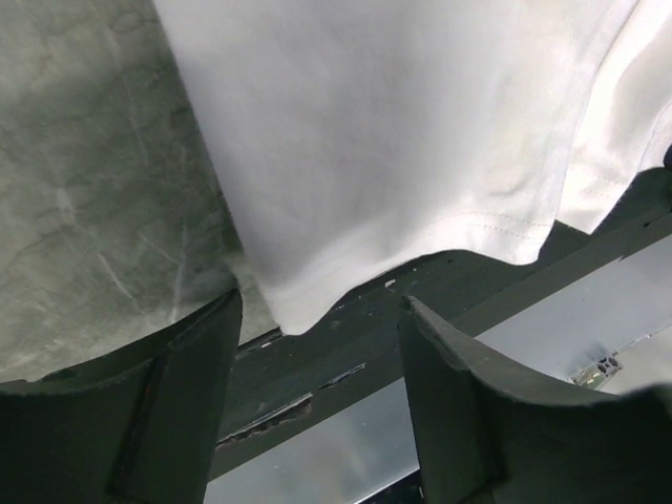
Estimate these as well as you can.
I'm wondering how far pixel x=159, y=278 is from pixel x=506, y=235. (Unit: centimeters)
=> 12.8cm or so.
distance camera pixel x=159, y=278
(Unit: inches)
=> Approximately 5.2in.
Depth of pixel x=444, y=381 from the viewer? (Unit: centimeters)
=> 8.6cm from the camera.
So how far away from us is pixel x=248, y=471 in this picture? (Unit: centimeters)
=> About 29.1cm.
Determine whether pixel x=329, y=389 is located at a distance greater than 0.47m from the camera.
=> no
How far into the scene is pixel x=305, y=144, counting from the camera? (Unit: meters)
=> Estimated at 0.119m.
